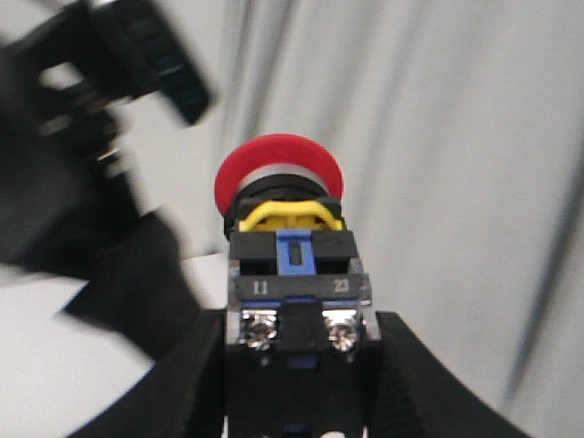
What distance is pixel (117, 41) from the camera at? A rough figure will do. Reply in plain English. Pixel (117, 41) sits 24 cm from the camera.
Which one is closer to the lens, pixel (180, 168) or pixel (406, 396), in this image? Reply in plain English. In this photo, of pixel (180, 168) and pixel (406, 396), the one closer to the camera is pixel (406, 396).
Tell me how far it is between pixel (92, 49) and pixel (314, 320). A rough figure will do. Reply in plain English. The actual distance between pixel (92, 49) and pixel (314, 320) is close to 19 cm.
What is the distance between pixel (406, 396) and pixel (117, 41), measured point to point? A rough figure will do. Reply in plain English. The Euclidean distance from pixel (406, 396) to pixel (117, 41) measures 20 cm.
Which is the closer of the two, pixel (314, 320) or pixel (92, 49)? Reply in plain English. Of pixel (92, 49) and pixel (314, 320), the one nearer the lens is pixel (314, 320).
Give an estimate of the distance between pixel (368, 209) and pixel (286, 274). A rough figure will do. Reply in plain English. The actual distance between pixel (368, 209) and pixel (286, 274) is close to 69 cm.
